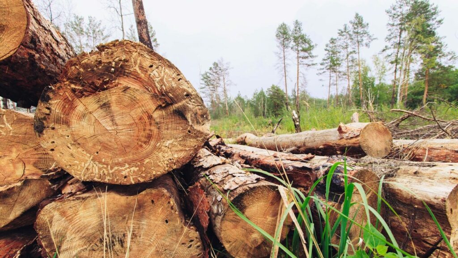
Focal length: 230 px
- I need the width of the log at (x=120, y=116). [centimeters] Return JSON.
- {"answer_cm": 38.0}
